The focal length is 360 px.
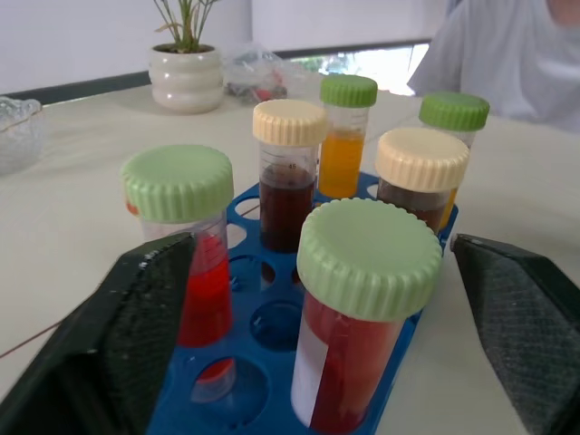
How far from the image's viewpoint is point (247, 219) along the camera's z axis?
211 millimetres

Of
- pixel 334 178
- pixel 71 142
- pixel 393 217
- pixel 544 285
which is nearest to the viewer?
pixel 544 285

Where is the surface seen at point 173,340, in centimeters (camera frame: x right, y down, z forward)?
(-2.7, 2.8, 8.2)

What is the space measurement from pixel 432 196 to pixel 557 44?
73.8cm

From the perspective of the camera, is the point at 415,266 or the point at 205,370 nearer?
the point at 415,266

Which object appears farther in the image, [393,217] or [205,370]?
[205,370]

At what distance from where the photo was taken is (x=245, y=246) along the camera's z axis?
0.638 ft

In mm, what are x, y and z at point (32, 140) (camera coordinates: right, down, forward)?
(-271, -82, 370)

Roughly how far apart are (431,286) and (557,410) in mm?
31

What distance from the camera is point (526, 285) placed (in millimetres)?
69

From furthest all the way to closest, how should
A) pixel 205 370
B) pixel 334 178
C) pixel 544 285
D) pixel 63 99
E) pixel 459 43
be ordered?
pixel 459 43
pixel 63 99
pixel 334 178
pixel 205 370
pixel 544 285

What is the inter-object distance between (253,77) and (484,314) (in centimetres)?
58.2

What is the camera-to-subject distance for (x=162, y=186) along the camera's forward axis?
0.10 m

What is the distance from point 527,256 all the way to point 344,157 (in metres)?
0.17

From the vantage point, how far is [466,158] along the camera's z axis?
138 mm

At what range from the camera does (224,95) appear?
0.58 metres

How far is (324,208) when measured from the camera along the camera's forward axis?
0.10m

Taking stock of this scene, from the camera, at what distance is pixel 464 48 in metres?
0.80

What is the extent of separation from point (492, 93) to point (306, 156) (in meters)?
0.80

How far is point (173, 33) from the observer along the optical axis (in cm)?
49.6

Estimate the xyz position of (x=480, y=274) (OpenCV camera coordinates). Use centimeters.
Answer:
(4.6, 1.3, 8.6)

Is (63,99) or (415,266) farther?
(63,99)

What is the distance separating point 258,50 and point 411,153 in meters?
0.58
